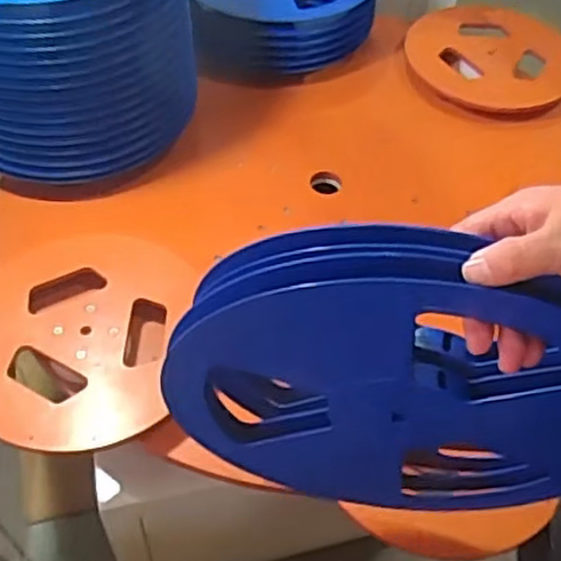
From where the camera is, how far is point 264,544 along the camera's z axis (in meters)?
1.024

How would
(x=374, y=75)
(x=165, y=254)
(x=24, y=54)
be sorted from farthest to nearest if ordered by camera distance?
(x=374, y=75), (x=165, y=254), (x=24, y=54)

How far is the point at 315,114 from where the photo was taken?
1108mm

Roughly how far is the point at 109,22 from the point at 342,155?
38.4cm

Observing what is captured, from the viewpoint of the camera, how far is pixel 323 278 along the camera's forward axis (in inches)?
15.60

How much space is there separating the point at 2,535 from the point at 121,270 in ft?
1.761

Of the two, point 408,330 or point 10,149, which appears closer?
point 408,330

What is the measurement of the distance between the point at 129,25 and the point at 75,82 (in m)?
0.090

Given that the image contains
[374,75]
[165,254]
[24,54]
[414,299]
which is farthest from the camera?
[374,75]

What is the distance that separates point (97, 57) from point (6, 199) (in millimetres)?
235

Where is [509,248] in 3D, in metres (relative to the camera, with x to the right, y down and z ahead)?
(0.114, -0.016, 0.373)

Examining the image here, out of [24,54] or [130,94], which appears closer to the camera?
[24,54]

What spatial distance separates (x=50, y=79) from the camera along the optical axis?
2.744ft

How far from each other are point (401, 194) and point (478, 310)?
2.043 feet

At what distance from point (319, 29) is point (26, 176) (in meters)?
0.455

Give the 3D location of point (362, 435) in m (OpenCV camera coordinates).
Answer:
(0.058, 0.109, 0.544)

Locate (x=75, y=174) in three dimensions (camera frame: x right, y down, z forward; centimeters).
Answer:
(-25.5, -13.4, 95.4)

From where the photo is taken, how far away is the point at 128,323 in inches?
32.94

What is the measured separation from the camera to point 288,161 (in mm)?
1030

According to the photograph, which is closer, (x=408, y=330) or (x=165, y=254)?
(x=408, y=330)

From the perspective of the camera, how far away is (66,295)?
868 mm

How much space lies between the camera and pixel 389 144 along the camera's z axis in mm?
1085

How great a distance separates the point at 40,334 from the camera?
814mm
